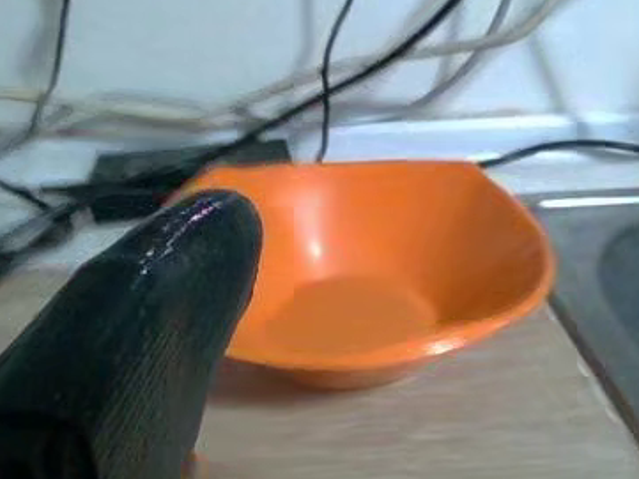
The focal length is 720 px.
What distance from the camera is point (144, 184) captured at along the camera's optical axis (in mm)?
493

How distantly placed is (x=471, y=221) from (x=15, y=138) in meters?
0.34

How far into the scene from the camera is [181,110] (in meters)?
0.53

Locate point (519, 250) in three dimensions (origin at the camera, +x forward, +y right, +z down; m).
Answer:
(0.353, 0.102, 0.006)

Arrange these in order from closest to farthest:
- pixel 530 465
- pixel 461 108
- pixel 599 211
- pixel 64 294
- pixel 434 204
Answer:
pixel 64 294 → pixel 530 465 → pixel 434 204 → pixel 599 211 → pixel 461 108

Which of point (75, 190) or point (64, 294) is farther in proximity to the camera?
point (75, 190)

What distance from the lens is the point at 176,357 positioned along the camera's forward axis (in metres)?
0.08

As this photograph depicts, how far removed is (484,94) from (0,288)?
1.195ft

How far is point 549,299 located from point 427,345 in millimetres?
161

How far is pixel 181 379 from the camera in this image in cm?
8.2

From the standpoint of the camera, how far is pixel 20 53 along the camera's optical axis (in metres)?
0.52

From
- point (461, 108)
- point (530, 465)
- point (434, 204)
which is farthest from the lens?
point (461, 108)

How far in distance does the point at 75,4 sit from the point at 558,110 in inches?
14.82

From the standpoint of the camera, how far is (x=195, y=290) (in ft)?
0.28

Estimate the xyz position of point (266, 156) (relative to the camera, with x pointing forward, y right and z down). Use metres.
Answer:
(0.516, -0.037, -0.060)

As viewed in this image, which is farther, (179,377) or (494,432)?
(494,432)

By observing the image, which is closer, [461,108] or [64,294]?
[64,294]

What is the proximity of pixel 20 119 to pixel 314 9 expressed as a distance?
0.743 feet

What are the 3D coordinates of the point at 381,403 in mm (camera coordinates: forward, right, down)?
(331, 29, 75)

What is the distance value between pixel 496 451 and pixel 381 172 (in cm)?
19.1

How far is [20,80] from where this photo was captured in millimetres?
530

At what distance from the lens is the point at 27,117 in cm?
53.6

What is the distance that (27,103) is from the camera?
532 mm
